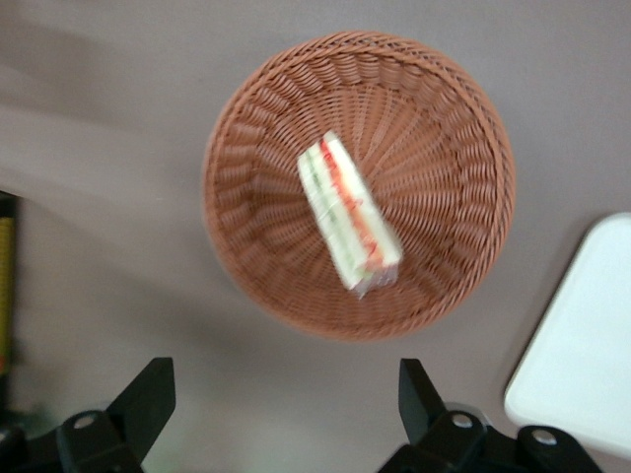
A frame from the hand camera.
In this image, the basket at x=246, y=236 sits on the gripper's left.
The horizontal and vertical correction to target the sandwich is 2 inches to the right and 2 inches up.
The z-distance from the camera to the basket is 16 inches.
